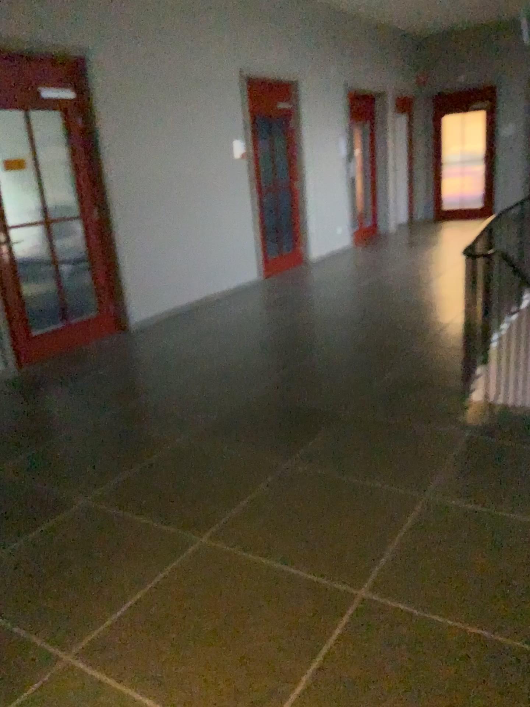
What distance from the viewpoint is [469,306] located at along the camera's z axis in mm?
3432

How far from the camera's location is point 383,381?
3.89 m

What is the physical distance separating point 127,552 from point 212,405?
4.80ft

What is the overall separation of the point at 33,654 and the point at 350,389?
7.89ft

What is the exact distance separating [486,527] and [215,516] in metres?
1.08

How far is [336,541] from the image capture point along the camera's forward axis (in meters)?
2.29

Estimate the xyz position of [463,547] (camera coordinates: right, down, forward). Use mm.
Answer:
(735, 739, 2188)

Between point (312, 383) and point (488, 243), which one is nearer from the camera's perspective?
point (488, 243)

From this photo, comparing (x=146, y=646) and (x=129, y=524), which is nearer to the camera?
(x=146, y=646)

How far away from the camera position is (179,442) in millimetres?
3256

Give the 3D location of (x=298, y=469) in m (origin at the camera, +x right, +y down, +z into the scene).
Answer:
(0.16, 0.59, 2.85)

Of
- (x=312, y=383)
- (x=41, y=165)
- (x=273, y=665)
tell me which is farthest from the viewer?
(x=41, y=165)

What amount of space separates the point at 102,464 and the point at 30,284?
2.33 metres

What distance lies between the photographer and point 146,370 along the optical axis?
14.7ft

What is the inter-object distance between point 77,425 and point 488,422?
235cm

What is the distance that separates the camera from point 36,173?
4.85 meters

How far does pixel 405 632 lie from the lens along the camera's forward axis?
5.98ft

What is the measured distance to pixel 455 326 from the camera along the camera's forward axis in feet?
16.3

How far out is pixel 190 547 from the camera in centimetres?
233

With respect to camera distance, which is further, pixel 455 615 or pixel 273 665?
pixel 455 615

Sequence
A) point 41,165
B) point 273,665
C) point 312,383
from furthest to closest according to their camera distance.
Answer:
point 41,165 → point 312,383 → point 273,665

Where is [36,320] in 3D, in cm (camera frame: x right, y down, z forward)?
(-187, -21, 488)

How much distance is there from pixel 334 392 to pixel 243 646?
2102 millimetres
